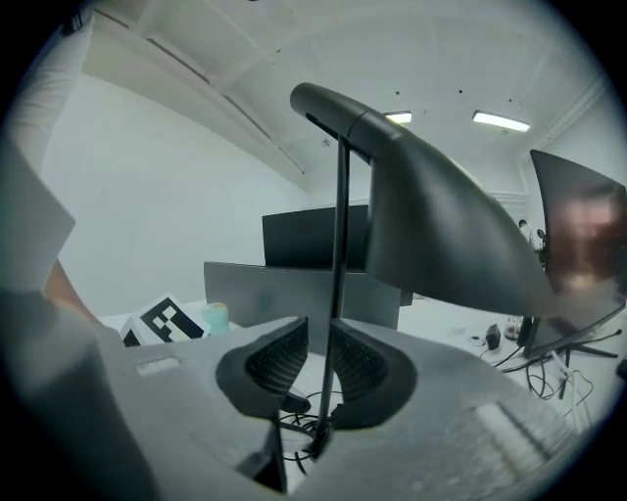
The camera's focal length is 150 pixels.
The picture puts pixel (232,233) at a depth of 1.62 meters.
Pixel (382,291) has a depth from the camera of 0.31 meters.
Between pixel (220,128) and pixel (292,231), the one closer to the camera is pixel (292,231).
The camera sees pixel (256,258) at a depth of 1.93 meters.
